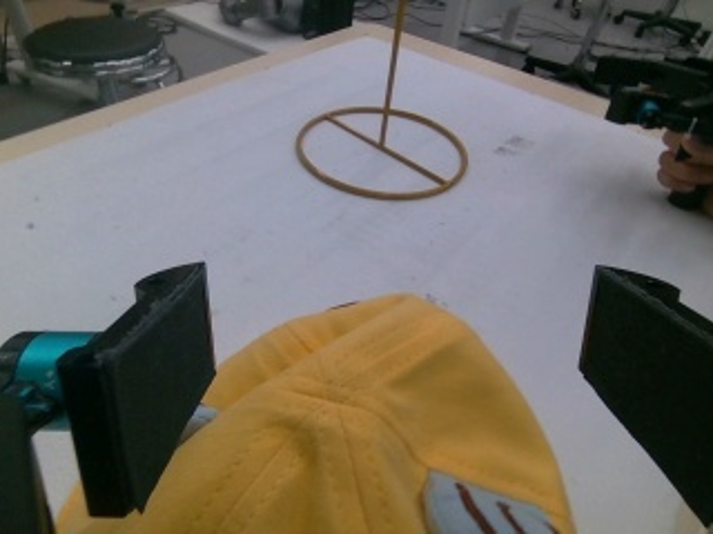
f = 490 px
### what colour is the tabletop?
the tabletop is white.

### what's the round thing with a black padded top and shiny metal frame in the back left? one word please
stool

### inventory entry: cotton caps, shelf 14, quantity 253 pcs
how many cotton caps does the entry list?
253 pcs

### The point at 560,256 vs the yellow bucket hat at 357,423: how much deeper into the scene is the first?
231 millimeters

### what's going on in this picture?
a yellow cap sits between two black gripper jaws over a white tabletop, with a thin metal stand with a round base behind it.

